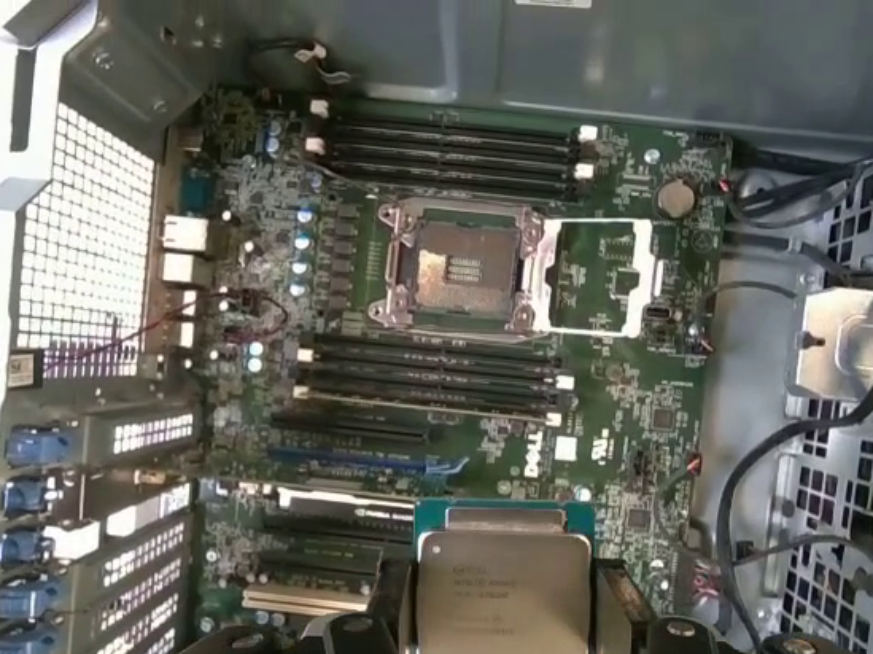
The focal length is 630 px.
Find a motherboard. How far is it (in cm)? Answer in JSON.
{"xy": [458, 293], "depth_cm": 35.4}
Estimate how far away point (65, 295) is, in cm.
26.2
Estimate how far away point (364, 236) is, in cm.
35.7
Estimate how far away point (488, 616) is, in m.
0.156
